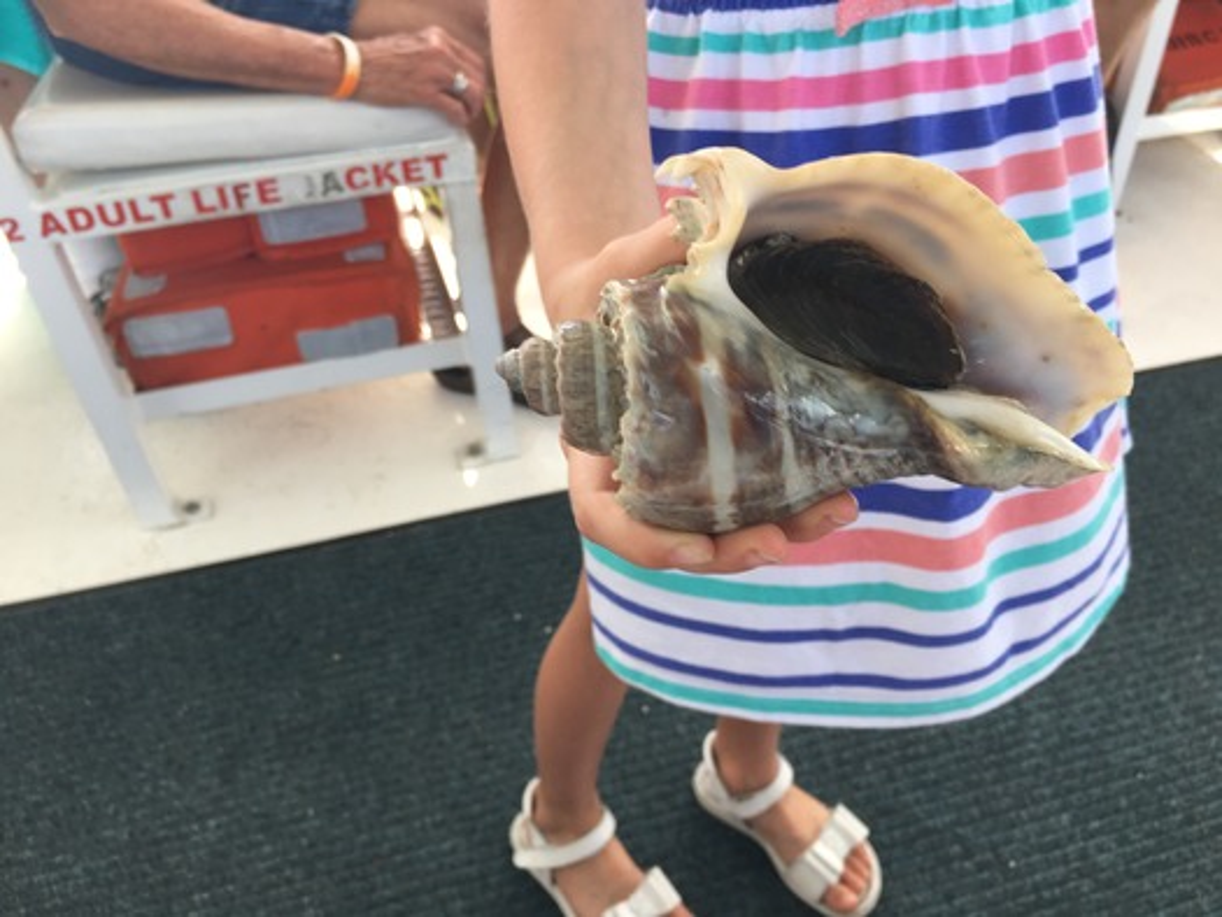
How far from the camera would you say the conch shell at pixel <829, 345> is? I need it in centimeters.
53.4 centimeters.
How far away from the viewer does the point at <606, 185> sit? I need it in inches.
23.1 inches.
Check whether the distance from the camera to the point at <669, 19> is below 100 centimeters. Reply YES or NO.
YES.
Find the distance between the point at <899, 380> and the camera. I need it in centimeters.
53.8 centimeters.
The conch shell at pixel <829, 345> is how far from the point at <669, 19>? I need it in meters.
0.162 meters.
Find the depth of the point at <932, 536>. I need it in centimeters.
68.5 centimeters.
